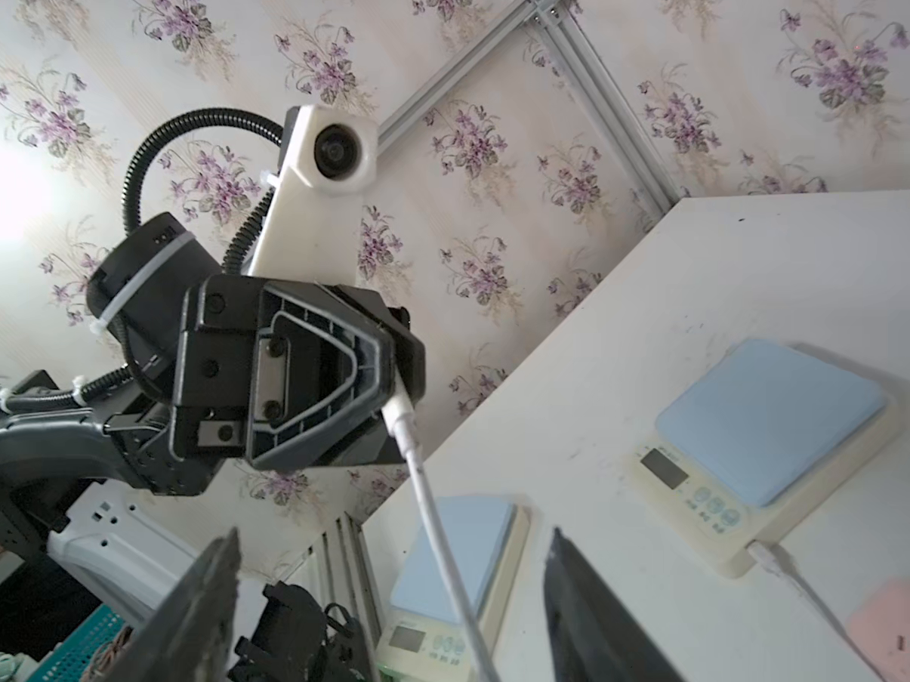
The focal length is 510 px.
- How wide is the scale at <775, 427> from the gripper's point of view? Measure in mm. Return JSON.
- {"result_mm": 174}
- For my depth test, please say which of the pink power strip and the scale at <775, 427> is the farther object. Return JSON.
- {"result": "scale"}
